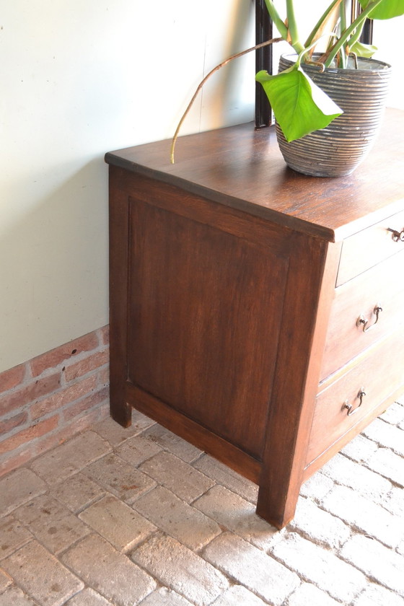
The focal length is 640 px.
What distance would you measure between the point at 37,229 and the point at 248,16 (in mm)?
916

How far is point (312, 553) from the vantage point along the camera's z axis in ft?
5.58

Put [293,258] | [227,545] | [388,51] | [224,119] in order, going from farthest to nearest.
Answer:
[388,51] → [224,119] → [227,545] → [293,258]

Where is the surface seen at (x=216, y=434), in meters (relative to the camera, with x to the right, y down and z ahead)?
(0.04, 0.37, 1.83)

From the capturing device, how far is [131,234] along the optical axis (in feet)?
5.88

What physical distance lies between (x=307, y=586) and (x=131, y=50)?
144cm

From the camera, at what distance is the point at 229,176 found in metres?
1.61

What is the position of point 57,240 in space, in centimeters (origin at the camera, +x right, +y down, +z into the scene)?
(-39, -17, 173)

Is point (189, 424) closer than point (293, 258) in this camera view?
No

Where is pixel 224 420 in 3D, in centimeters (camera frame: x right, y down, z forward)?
(6, 33, 179)

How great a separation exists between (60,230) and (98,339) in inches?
15.9

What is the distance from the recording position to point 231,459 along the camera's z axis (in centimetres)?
180

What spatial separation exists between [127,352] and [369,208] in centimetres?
87

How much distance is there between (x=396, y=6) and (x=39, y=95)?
0.86 metres

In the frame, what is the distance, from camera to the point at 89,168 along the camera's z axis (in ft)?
5.64

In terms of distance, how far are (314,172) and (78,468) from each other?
1085 mm

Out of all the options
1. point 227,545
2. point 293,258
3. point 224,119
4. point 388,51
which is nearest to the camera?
point 293,258

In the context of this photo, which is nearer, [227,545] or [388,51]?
[227,545]

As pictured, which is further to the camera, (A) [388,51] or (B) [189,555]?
(A) [388,51]

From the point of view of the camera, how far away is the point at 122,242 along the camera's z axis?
5.97 feet

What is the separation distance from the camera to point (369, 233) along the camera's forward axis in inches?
60.2

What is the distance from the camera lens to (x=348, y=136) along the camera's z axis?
156 centimetres

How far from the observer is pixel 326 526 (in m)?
1.79
